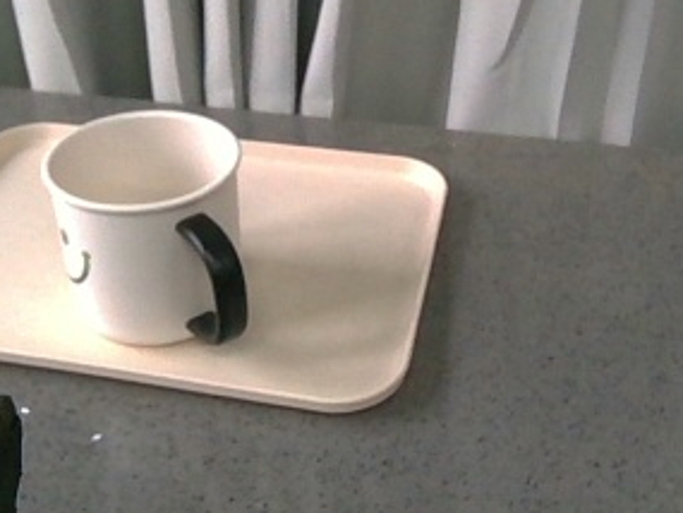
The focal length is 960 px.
Looking at this photo, is pixel (657, 161) or pixel (85, 238) farther from where the picture was taken?
Pixel (657, 161).
In three-dimensional space, how far apart are pixel (657, 161) and pixel (549, 420)?
10.5 inches.
In terms of distance from the camera, does pixel (113, 406) exceed pixel (396, 68)? True or false?
False.
How far off is pixel (418, 128) from whoever took this picture?
26.6 inches.
